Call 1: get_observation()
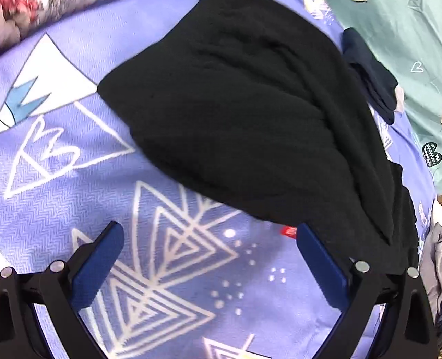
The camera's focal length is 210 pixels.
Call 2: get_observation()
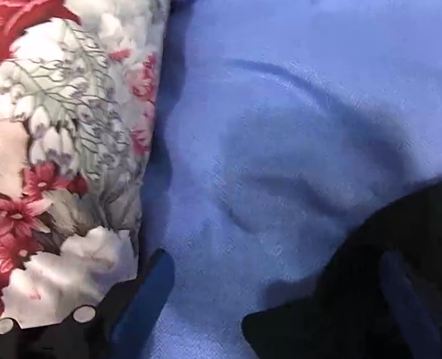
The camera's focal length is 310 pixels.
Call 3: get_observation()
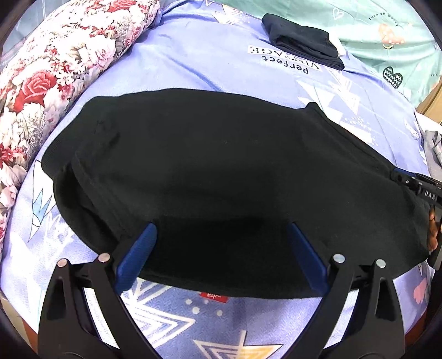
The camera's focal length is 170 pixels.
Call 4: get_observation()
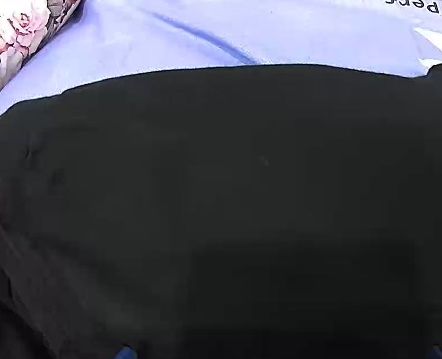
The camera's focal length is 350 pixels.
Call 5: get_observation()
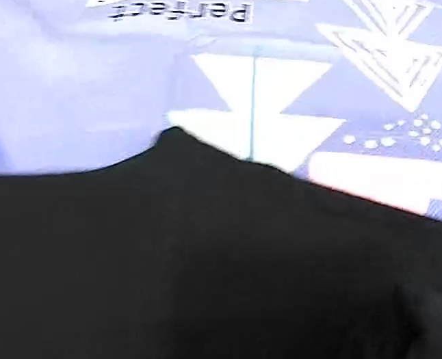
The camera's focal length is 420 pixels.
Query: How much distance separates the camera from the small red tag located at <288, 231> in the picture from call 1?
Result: 164 mm
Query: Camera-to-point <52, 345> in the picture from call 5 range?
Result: 149 mm
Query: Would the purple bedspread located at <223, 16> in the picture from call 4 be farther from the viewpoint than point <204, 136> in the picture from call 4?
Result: yes
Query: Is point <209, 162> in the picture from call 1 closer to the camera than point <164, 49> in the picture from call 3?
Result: yes
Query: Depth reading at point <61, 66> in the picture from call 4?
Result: 295 mm
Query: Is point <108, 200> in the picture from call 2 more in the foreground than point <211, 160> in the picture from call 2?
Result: yes
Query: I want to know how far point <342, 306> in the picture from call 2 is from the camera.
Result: 122 mm
